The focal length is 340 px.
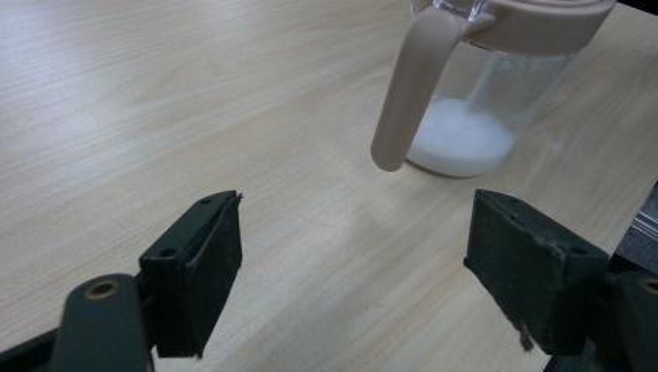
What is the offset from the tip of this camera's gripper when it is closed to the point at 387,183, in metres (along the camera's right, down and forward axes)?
(0.023, -0.009, 0.075)

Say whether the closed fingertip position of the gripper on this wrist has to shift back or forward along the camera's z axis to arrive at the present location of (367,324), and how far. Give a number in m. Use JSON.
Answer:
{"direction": "forward", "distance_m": 0.023}

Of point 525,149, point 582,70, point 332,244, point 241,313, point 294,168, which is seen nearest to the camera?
point 241,313

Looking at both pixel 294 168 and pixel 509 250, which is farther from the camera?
pixel 294 168

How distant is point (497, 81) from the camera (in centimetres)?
14.9

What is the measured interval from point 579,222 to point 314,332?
6.19 inches

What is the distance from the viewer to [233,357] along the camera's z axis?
0.12 metres

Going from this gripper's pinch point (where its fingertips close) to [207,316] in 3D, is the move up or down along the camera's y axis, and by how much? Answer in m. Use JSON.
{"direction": "down", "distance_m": 0.022}

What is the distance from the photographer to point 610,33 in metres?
0.36

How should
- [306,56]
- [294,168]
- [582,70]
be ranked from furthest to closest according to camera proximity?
[582,70]
[306,56]
[294,168]

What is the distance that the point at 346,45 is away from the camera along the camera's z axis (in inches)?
11.16

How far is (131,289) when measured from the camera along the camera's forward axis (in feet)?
0.21

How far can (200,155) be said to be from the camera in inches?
7.42

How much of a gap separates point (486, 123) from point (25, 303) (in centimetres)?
21.4

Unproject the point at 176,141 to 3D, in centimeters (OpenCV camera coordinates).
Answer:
(-8.8, -2.6, 19.3)

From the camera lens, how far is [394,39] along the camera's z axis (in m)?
0.30

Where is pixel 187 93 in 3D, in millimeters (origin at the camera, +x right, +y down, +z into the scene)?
(-94, -61, 222)

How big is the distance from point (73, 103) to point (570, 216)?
300mm

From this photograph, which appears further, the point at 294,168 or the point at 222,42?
the point at 222,42

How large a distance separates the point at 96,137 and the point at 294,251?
13.4cm

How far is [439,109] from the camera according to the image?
166mm

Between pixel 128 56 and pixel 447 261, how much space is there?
25.3 cm

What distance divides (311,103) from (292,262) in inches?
4.68

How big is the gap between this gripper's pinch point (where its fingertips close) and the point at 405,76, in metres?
0.06

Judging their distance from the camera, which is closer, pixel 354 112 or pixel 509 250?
pixel 509 250

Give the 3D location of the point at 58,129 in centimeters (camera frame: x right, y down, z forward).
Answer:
(-15.5, -3.3, 19.1)

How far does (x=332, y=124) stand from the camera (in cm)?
21.7
